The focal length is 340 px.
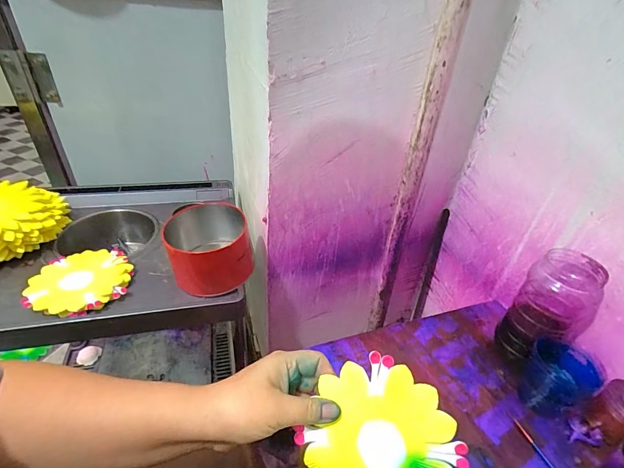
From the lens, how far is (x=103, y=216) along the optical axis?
0.717 m

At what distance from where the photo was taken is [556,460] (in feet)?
1.286

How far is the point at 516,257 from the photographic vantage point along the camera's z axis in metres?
0.552

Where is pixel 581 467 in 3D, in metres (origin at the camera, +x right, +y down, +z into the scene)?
(0.306, 0.265, 0.386)

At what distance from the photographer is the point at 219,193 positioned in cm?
78.0

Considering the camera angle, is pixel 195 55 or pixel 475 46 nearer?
pixel 475 46

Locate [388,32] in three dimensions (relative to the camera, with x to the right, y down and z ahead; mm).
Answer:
(98, -258, 435)

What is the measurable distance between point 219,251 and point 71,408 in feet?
0.930

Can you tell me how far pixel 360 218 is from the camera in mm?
615

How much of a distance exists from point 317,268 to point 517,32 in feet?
1.592

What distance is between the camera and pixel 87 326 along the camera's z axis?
1.588 ft

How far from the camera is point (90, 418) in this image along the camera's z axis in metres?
0.263

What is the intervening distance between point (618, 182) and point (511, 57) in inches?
8.88

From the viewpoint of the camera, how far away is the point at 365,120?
19.64 inches

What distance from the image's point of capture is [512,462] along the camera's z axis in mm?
388

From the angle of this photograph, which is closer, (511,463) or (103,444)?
(103,444)

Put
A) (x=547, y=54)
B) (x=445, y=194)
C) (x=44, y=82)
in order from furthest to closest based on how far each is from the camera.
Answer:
(x=44, y=82) > (x=445, y=194) > (x=547, y=54)

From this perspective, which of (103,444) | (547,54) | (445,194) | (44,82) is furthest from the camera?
(44,82)

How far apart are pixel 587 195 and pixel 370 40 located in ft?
1.126

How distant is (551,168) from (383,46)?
0.958ft

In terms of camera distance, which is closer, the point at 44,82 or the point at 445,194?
the point at 445,194

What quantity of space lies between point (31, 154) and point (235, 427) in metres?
2.414

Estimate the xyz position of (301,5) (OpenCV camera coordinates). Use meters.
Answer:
(-0.011, -0.261, 0.388)
